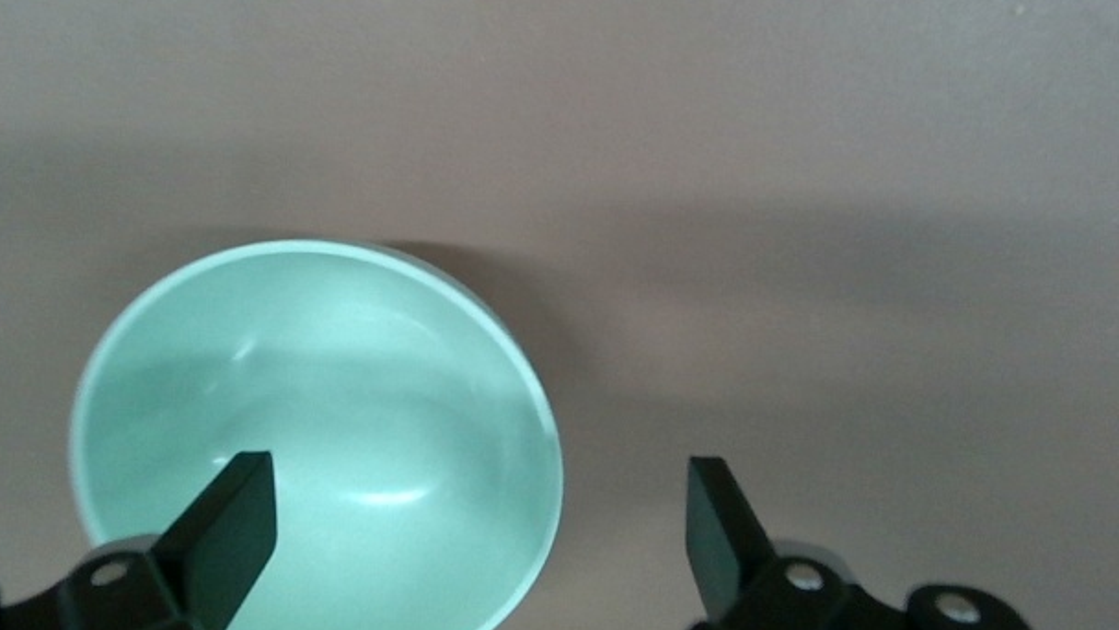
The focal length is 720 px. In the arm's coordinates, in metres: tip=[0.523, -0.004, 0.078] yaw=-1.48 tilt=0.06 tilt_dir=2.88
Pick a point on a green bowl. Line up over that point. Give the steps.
Green bowl: pixel (343, 358)
Spot straight below the gripper: (501, 373)
Error right in the image ≈ -0.054 m
Error up in the image ≈ -0.002 m
Image right, in the arm's axes = (cos(yaw), sin(yaw)) = (cos(-1.48), sin(-1.48)) = (0.091, -0.996)
Image up, in the arm's axes = (-sin(yaw), cos(yaw)) = (0.996, 0.091)
Move = error right × image right + error up × image up = -0.054 × (0.091, -0.996) + (-0.002) × (0.996, 0.091) = (-0.007, 0.054) m
New position = tip + move = (0.523, -0.004) + (-0.007, 0.054) = (0.516, 0.050) m
Length of the move = √((-0.007)² + 0.054²) = 0.054 m
Lined up before moving (within 0.02 m)? 0.054 ≥ 0.02, so no
